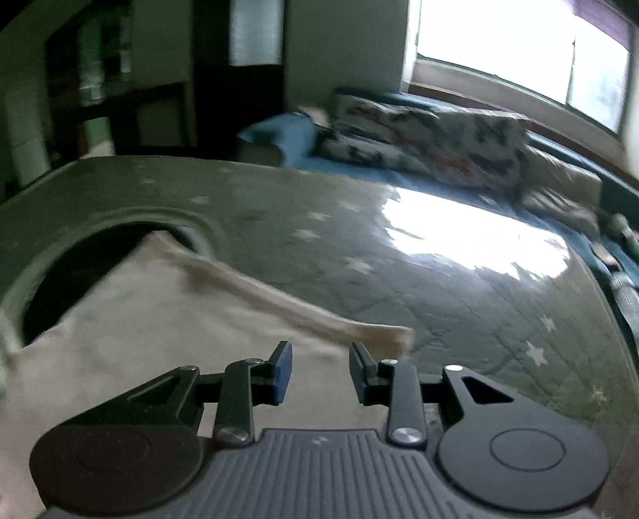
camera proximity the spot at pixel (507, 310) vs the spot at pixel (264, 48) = the spot at pixel (507, 310)
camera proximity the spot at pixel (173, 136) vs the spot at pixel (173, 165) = the spot at pixel (173, 165)
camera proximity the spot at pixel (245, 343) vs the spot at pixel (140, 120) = the spot at pixel (245, 343)
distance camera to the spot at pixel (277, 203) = 14.9 in
